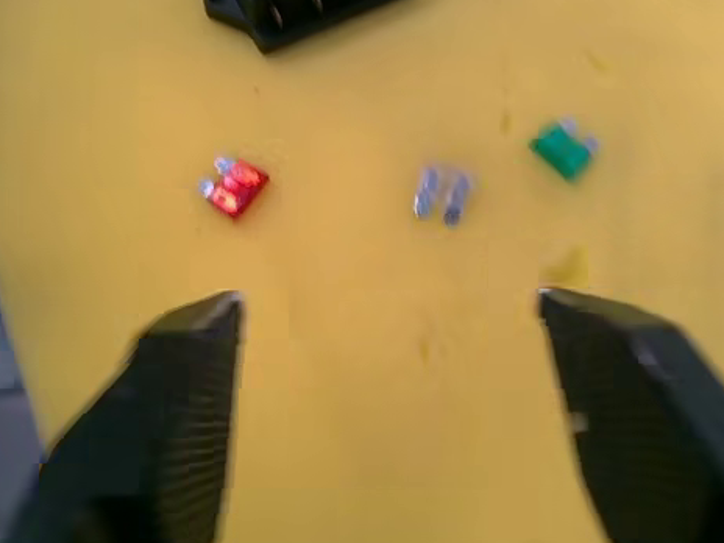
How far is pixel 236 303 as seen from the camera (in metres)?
0.102

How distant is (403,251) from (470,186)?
0.033 meters

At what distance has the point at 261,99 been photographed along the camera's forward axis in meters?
0.210

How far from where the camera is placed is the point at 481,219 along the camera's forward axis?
198mm

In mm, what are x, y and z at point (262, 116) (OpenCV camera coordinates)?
(-34, -53, 207)

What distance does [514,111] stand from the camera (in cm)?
21.3

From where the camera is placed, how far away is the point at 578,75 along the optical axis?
220mm

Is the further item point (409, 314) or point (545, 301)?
point (409, 314)

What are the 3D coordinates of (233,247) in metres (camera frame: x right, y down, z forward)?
(-0.040, -0.007, 0.190)

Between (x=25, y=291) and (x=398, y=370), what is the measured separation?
0.116m

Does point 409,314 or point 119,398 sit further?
point 409,314

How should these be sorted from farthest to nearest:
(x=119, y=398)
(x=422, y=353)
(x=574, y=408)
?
1. (x=422, y=353)
2. (x=574, y=408)
3. (x=119, y=398)

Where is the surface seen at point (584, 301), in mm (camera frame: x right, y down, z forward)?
(34, 5, 94)

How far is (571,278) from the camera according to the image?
191 mm

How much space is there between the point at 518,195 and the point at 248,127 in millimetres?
93

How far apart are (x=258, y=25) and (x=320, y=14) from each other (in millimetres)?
23

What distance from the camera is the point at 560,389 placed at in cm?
9.8

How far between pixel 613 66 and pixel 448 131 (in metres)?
0.069

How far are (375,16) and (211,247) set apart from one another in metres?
0.108

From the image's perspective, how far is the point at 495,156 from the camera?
0.676ft

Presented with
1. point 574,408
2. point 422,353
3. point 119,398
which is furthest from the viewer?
point 422,353

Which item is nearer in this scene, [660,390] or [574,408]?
[660,390]

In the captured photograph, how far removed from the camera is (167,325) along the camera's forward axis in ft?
0.265
